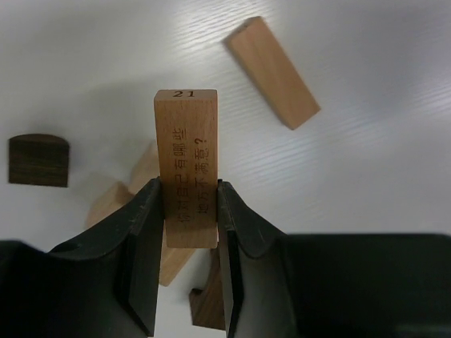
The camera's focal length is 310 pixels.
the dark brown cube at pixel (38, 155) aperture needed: 3.4 cm
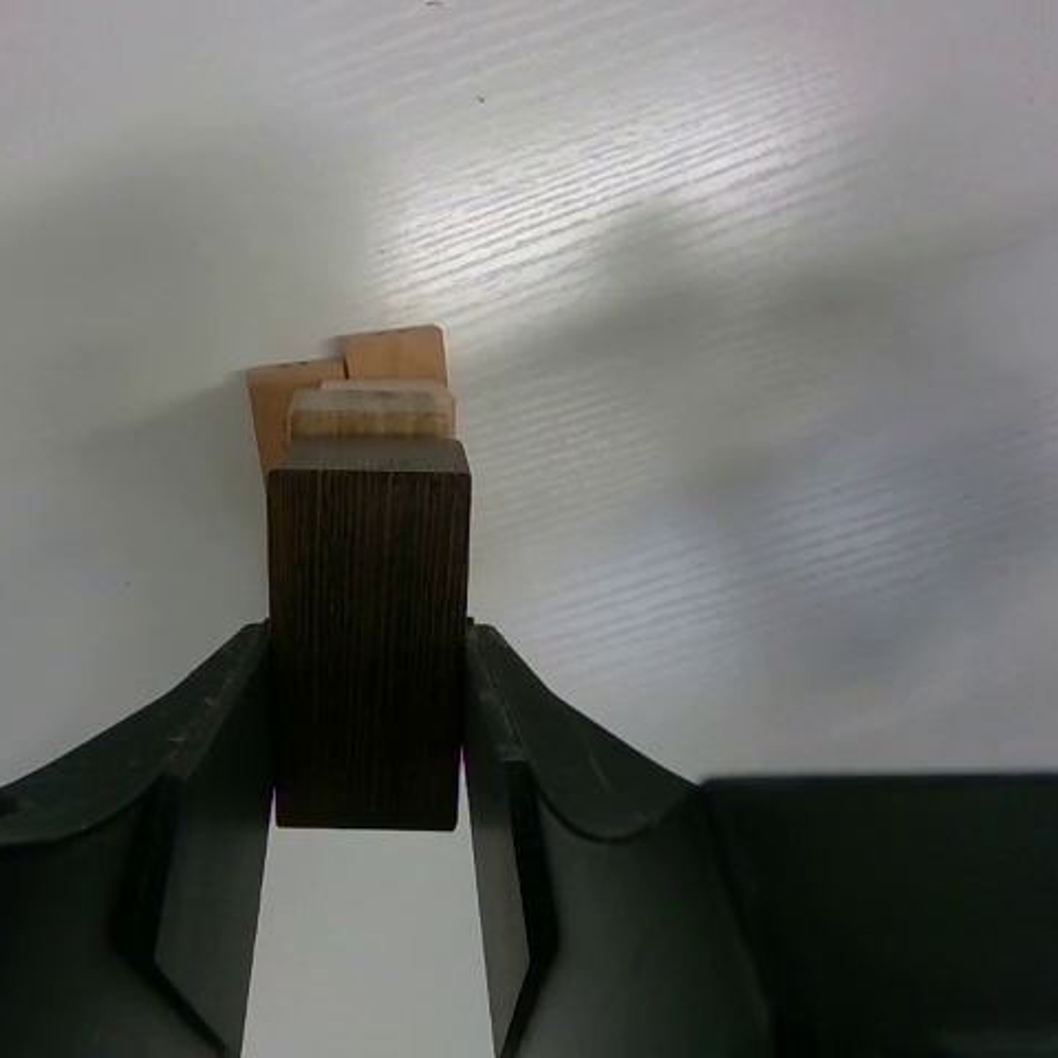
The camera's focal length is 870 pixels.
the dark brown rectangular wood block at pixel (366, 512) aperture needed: 3.0 cm
